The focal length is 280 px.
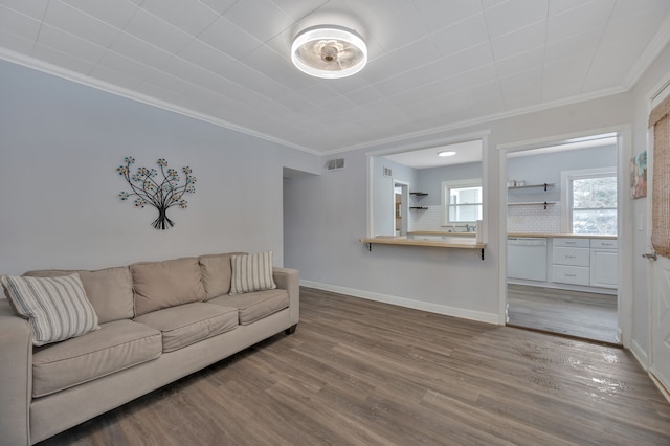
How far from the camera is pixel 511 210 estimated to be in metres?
5.82

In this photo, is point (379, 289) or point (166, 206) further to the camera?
point (379, 289)

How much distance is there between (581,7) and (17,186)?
13.1 ft

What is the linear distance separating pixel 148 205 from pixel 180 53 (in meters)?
1.49

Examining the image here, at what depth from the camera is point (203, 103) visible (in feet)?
9.57

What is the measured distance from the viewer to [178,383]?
2.14m

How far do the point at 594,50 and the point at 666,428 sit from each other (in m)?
2.50

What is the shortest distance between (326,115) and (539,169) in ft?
15.4

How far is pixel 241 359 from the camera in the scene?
98.6 inches

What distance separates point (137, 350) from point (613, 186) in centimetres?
709

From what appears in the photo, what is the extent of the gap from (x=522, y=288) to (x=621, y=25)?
4327 mm

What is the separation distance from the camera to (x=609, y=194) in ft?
16.2

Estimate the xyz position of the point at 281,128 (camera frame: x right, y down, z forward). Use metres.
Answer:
(-0.72, -1.26, 3.69)

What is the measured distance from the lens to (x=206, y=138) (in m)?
3.29

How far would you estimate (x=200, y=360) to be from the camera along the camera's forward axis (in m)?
2.15

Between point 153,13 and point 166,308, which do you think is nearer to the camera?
point 153,13

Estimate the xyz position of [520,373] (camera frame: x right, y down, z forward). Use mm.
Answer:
(1493, 1207, 2234)

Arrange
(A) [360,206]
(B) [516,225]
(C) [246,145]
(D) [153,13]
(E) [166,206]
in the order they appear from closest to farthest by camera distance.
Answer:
(D) [153,13], (E) [166,206], (C) [246,145], (A) [360,206], (B) [516,225]

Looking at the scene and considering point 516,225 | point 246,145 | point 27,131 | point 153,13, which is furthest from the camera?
point 516,225

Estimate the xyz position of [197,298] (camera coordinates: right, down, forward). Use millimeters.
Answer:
(-1333, 735, 2693)

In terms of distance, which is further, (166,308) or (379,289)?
(379,289)

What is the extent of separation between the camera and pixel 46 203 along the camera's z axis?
2.22 meters

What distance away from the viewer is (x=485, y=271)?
3.43 metres
